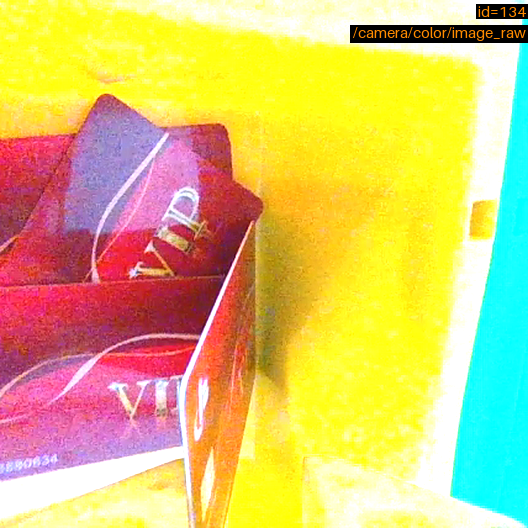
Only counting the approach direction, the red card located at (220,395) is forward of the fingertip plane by 1cm.
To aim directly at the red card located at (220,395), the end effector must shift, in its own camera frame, up.
